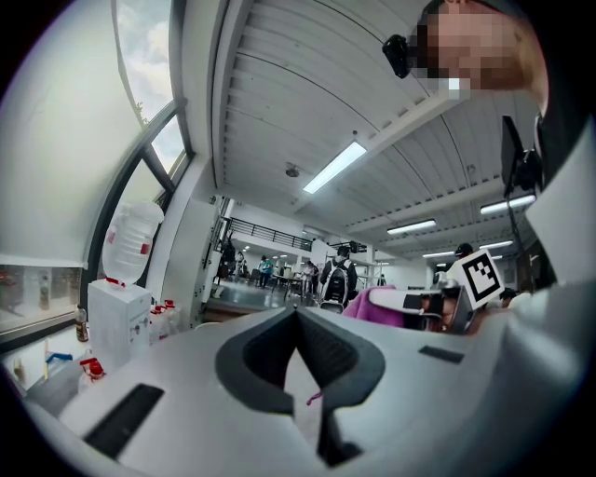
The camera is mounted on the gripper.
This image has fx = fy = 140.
| depth to the cloth at pixel (364, 308) (m) | 0.19 |
| depth of pixel (365, 209) (m) | 3.12 |
| camera range to pixel (182, 234) (m) | 1.53 |
| pixel (285, 204) minus pixel (233, 121) depth (m) | 2.07 |
| pixel (345, 181) depth estimate (m) | 2.38 |
